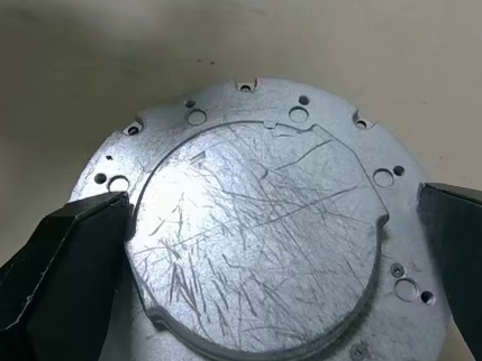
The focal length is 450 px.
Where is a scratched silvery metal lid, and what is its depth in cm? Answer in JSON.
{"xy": [279, 258], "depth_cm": 8.8}
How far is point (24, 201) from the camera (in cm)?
13.8
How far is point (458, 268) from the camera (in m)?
0.083
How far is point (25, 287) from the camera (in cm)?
6.2
